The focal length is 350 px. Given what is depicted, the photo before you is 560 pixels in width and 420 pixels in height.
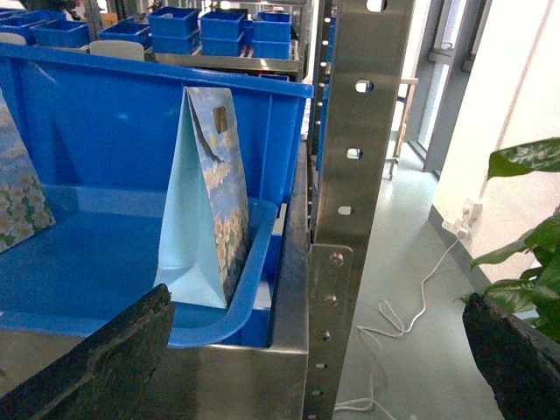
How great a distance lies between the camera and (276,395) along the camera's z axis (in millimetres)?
221

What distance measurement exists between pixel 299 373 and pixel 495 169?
847 mm

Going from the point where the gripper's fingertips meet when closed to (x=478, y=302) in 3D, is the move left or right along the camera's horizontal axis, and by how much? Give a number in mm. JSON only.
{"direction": "right", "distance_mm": 42}

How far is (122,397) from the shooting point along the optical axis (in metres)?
0.078

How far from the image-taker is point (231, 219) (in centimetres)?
29.6

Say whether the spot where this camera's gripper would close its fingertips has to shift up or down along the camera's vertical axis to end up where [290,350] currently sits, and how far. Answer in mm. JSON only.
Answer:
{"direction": "down", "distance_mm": 55}

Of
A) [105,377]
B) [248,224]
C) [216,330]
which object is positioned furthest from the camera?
[248,224]

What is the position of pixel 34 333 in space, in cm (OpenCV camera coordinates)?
(-14.4, 6.5, 20.0)

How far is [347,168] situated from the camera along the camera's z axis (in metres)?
0.275

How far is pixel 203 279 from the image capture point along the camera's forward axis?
0.263m

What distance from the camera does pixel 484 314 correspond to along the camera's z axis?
9.0 centimetres

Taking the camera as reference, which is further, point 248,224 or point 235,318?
point 248,224

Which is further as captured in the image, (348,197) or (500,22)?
(500,22)

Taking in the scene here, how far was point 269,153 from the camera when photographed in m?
0.424

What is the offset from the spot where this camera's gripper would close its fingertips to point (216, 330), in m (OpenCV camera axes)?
(-0.050, 0.043, 0.107)

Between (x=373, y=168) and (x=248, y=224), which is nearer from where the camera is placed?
(x=373, y=168)

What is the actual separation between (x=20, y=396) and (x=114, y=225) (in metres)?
0.368

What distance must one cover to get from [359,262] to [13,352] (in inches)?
10.13

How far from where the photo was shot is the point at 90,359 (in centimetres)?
7.0

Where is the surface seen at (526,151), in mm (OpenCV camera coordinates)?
(555, -157, 813)

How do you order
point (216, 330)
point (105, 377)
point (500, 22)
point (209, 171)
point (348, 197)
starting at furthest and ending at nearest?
point (500, 22) → point (348, 197) → point (209, 171) → point (216, 330) → point (105, 377)

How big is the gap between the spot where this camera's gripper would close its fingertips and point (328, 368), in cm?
32.7

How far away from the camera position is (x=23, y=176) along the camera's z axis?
349 mm

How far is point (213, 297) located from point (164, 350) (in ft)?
0.563

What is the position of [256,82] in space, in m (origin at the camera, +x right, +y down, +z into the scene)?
(-0.033, -0.151, 0.389)

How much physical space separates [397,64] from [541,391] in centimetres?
21.6

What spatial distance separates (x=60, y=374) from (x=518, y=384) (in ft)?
0.315
